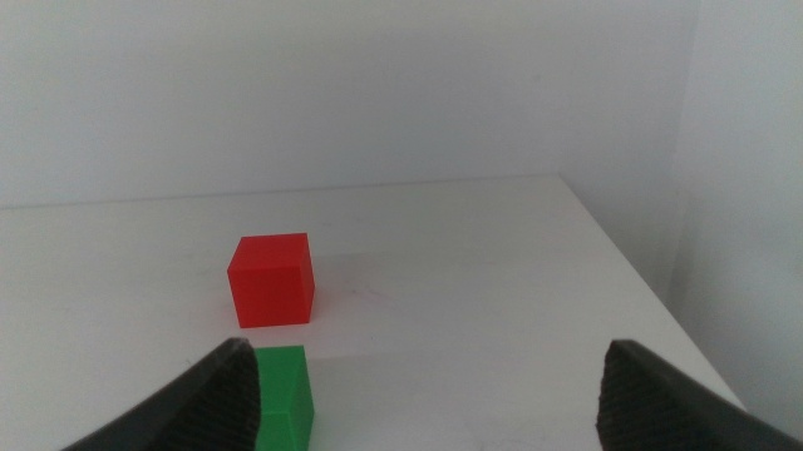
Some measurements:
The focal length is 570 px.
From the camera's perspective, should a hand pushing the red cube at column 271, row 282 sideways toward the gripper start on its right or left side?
left

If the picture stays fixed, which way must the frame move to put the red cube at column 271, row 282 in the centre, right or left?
left

